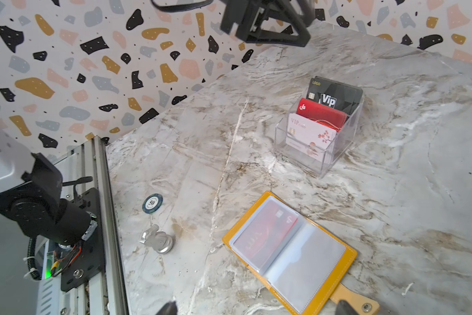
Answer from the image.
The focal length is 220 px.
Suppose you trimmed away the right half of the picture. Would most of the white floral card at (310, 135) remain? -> No
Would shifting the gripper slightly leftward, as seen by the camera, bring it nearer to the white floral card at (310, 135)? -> No
